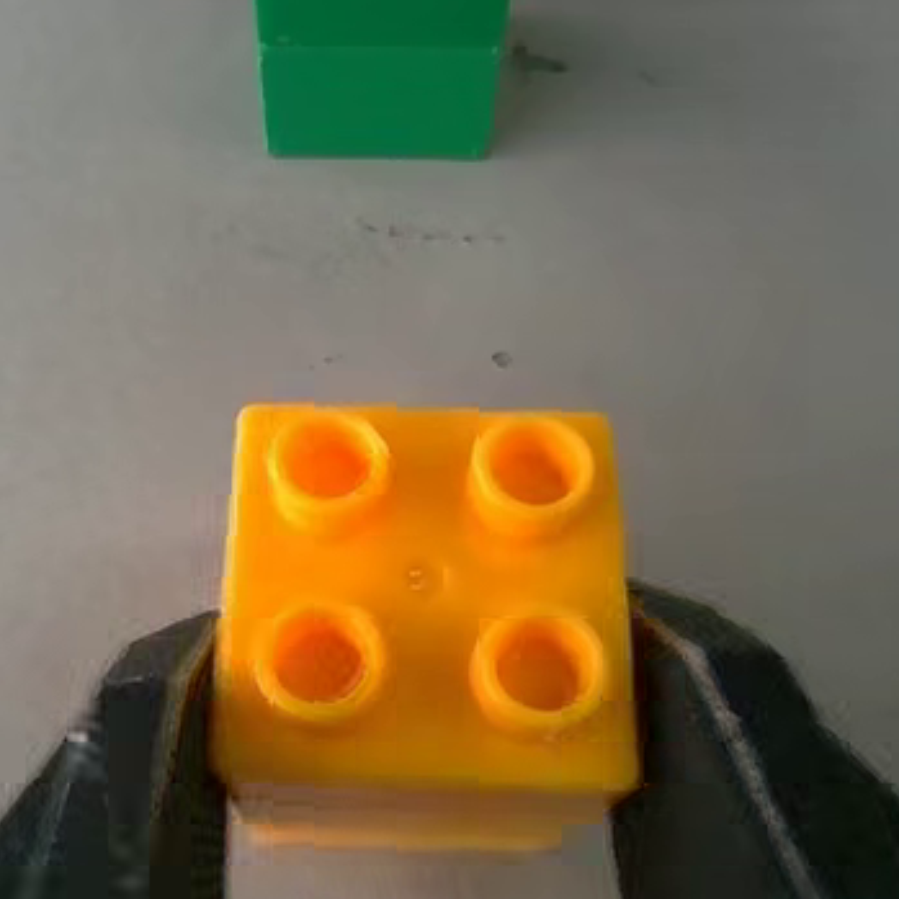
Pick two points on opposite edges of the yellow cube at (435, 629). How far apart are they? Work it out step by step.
Real size ≈ 3.4 cm
Edges: (220, 623), (629, 635)
Size in the image = √((629 − 220)² + (635 − 623)²) = 409 px
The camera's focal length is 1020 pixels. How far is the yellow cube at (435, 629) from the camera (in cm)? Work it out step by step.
Distance = focal length × real size ÷ size in the image = 1020 × 3.4 ÷ 409 = 8.5 cm
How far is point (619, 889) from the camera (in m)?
0.093
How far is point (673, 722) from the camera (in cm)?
7.9
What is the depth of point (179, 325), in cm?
14.5
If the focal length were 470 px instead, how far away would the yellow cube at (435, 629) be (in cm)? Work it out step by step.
Distance = focal length × real size ÷ size in the image = 470 × 3.4 ÷ 409 = 3.9 cm
